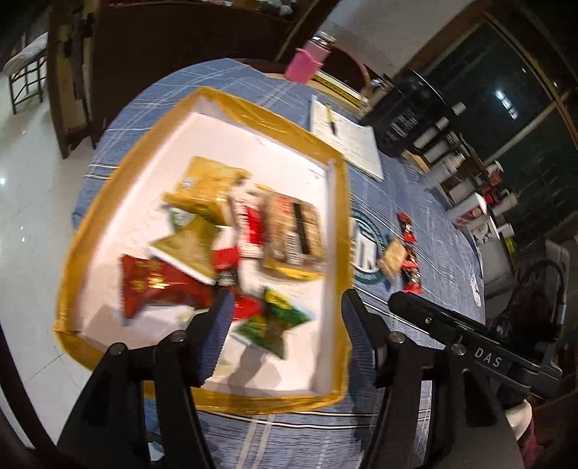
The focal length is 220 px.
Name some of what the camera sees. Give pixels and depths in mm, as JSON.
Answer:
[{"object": "dark red packet", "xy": [155, 285], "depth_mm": 126}, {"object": "red-and-white packet", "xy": [249, 224], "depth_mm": 203}, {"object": "gold packet", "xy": [206, 188], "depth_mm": 179}, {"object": "striped brown packet", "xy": [293, 235], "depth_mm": 210}, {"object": "tray", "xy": [202, 97], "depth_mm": 236}, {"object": "green snack packet", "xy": [275, 325], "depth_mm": 168}]

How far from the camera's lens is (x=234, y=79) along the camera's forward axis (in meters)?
0.35

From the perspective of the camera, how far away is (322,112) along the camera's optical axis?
0.43 meters

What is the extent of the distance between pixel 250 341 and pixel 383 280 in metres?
0.21

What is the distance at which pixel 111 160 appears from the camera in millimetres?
193

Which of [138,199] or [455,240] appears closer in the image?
[138,199]

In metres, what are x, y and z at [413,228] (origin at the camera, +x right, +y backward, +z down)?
(0.262, -0.409, -0.019)

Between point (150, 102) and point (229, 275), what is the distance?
0.32 metres

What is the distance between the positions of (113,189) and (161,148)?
0.09 m

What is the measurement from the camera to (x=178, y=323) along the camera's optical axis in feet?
0.49

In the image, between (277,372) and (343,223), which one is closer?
(277,372)

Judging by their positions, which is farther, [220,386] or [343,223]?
[343,223]

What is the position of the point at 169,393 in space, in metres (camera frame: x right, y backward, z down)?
(-0.035, -0.047, 0.046)

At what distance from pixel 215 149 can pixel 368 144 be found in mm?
354

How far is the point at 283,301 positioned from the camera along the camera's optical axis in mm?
169

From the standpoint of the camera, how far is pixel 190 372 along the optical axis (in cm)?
6.2

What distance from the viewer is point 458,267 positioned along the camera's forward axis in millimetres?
492

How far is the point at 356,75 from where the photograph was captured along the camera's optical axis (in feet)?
3.98
